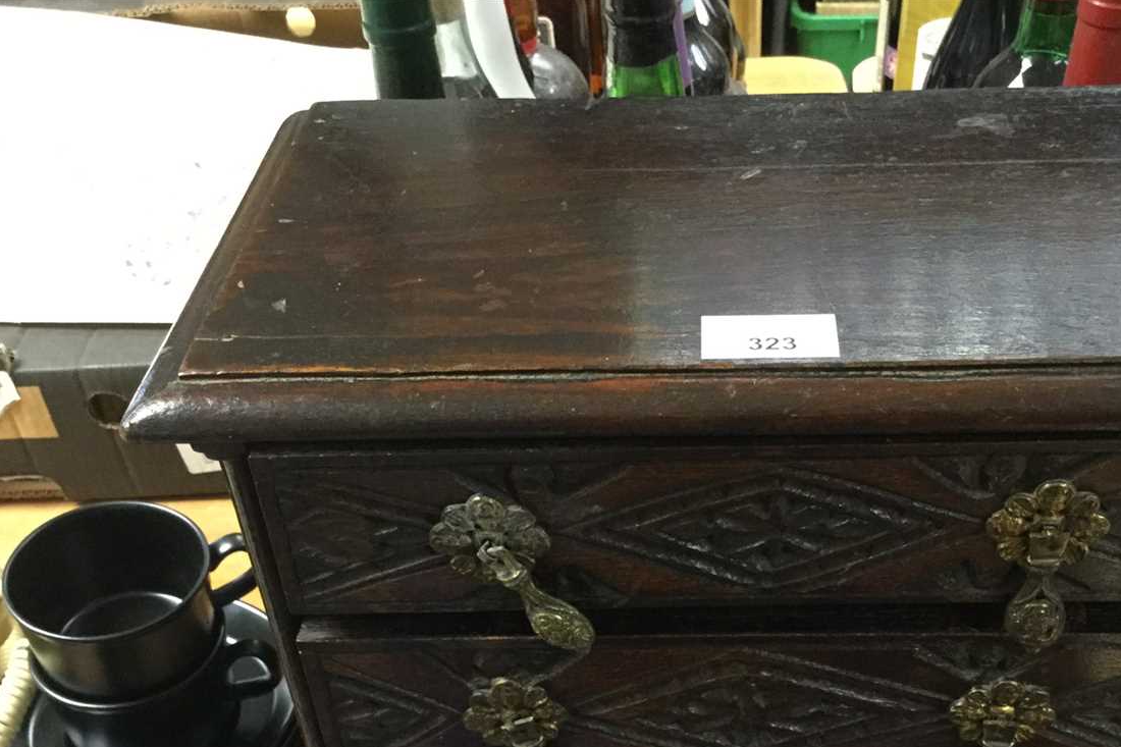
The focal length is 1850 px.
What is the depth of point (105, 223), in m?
1.000
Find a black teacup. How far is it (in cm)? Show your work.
Position in the image: (118, 597)
Edge pixels: (11, 609), (253, 582)
Apparent size = √((253 - 11)² + (609 - 582)²) = 244 px
Physical size ≈ 11.2 cm
Distance = focal length · physical size / apparent size = 1850 · 11.2 / 244 = 84.9 cm
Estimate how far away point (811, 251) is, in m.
0.688
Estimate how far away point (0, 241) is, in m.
0.988
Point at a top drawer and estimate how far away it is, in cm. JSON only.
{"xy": [763, 521], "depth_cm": 66.6}
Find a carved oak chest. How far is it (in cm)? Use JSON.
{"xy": [767, 500], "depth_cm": 66.0}
